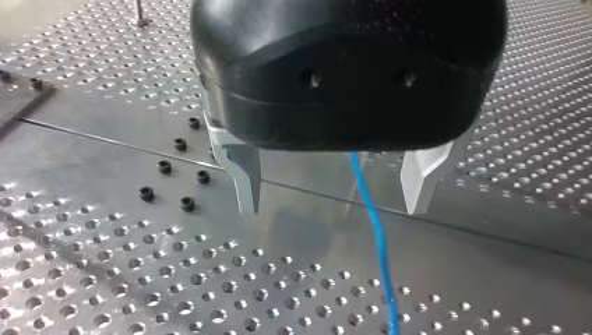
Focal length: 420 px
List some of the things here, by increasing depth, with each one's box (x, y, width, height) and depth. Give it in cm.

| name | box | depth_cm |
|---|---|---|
| black screw | [180, 197, 15, 15] | 30.6 |
| black screw | [138, 187, 17, 14] | 30.7 |
| black screw | [158, 161, 14, 13] | 32.3 |
| black screw | [197, 170, 14, 14] | 32.8 |
| black screw | [173, 138, 14, 13] | 34.5 |
| black screw | [188, 117, 13, 13] | 36.8 |
| metal post | [134, 0, 14, 28] | 48.5 |

